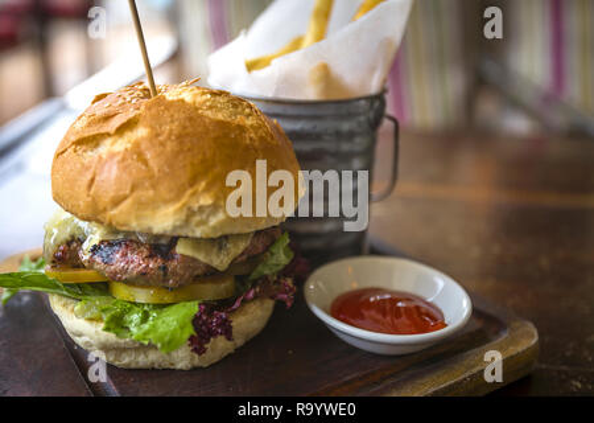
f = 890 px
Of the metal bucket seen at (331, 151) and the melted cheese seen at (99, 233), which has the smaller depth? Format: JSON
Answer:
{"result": "melted cheese"}
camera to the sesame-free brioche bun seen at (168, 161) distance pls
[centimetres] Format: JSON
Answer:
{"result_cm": 37.3}
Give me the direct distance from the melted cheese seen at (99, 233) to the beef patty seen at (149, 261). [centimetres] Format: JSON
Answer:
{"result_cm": 2.9}
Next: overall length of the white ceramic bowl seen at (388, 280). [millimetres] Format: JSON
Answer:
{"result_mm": 83}
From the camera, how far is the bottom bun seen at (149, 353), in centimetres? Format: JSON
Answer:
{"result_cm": 39.2}
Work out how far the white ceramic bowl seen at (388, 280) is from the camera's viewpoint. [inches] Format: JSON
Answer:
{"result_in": 18.0}
